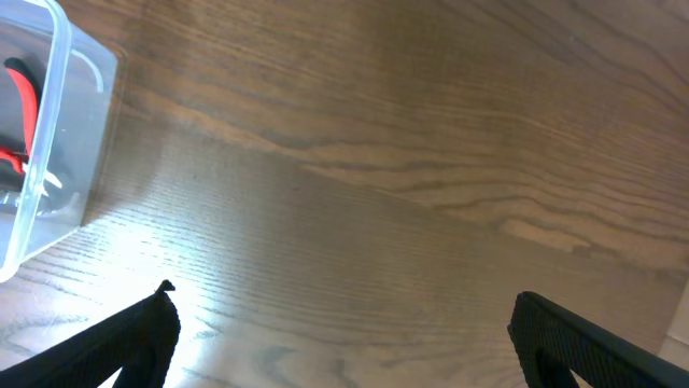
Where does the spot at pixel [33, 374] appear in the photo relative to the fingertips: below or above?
The spot at pixel [33, 374] appears below the fingertips in the photo.

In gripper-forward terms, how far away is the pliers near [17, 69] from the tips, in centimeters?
The pliers near [17, 69] is 21.8cm ahead.

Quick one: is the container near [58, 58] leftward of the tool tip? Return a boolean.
True

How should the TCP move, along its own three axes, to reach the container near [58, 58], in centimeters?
You'd move 17.1cm left, 5.8cm up and 15.0cm forward.

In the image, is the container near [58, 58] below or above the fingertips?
The container near [58, 58] appears above the fingertips in the image.

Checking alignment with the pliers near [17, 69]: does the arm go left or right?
Left, no doubt.

